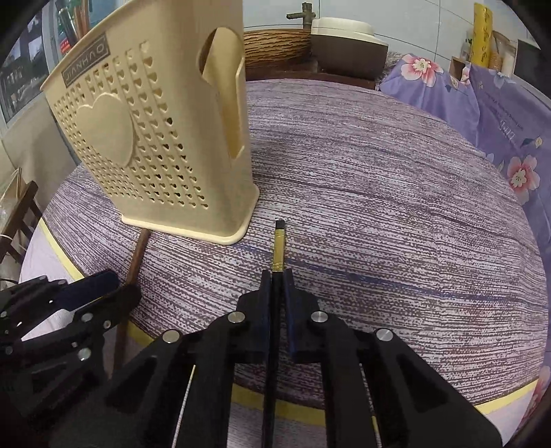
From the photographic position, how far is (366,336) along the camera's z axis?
0.07 metres

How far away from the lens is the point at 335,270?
13.2 centimetres

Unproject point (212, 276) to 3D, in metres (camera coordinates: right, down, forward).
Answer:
(-0.042, 0.036, 0.134)

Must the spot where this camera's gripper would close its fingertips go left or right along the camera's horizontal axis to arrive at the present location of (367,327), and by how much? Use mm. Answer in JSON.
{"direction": "right", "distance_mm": 53}

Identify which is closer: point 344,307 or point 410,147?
point 344,307

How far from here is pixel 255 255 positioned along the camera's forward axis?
0.14 meters

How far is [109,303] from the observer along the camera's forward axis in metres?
0.09

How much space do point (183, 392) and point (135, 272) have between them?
11.3 cm

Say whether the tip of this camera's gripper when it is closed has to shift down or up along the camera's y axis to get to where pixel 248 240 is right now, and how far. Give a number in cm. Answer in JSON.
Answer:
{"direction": "up", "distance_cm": 2.4}

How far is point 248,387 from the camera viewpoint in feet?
0.29

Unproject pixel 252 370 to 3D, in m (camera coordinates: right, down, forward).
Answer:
(-0.013, 0.082, 0.096)

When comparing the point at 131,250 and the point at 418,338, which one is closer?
the point at 418,338

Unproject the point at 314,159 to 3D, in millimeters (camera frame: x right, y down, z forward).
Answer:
(40, -65, 207)

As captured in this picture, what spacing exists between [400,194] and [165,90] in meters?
0.19

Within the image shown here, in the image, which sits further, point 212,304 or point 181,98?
point 212,304

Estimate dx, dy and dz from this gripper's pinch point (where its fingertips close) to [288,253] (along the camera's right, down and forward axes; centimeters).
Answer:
(0.7, -1.6, 1.3)

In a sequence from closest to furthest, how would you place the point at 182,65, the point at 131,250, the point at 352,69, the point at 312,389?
the point at 182,65
the point at 312,389
the point at 131,250
the point at 352,69

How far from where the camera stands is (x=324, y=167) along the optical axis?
197 millimetres

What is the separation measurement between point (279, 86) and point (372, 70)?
12.65 inches

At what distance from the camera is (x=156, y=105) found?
68 mm

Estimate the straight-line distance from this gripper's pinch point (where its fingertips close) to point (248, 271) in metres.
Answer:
0.02

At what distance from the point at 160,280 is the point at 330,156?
0.19 m

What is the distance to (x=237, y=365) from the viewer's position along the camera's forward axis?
98 millimetres

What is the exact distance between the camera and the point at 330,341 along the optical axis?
0.214 feet

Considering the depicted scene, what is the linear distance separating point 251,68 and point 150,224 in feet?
2.17

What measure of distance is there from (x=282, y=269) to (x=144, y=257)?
0.11 meters

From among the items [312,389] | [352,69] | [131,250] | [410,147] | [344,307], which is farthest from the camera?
[352,69]
